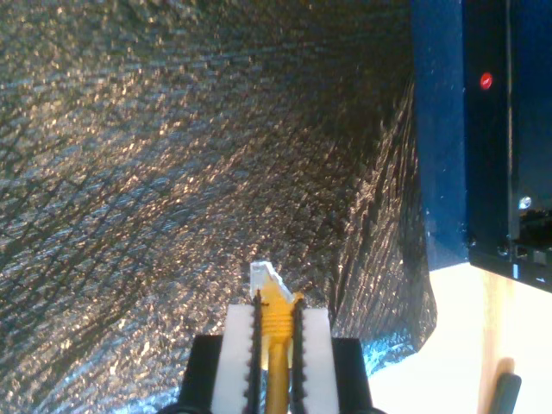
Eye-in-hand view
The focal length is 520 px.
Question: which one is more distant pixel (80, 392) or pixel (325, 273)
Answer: pixel (325, 273)

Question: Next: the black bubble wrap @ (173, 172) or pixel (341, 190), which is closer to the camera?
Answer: the black bubble wrap @ (173, 172)

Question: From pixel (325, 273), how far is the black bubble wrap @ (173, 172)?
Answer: around 5 inches

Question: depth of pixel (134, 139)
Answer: around 11 inches

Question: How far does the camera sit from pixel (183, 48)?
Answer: around 11 inches

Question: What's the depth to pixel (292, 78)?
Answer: around 12 inches

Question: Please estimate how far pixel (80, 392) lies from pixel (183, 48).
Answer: around 7 inches

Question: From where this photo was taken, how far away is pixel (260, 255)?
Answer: around 12 inches

